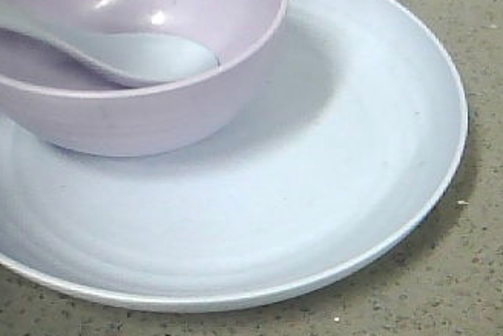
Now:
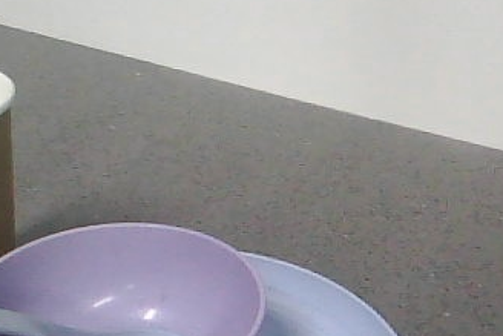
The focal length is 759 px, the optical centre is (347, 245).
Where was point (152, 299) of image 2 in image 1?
[161, 0]
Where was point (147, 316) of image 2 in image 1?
[157, 20]
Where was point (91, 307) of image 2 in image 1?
[93, 7]
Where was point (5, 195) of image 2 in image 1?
out of view
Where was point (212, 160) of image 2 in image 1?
out of view
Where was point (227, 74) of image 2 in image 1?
out of view
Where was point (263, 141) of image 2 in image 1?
out of view
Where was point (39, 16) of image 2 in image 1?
out of view
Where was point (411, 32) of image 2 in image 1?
out of view
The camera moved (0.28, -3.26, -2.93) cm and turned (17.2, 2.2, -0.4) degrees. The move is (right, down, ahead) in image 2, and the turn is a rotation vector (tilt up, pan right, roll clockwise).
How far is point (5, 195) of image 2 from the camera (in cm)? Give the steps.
Same point in image 1: out of view, so can't triangulate
Estimated depth: about 37.6 cm
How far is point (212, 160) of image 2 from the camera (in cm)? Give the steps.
Same point in image 1: out of view, so can't triangulate
Estimated depth: about 60.9 cm
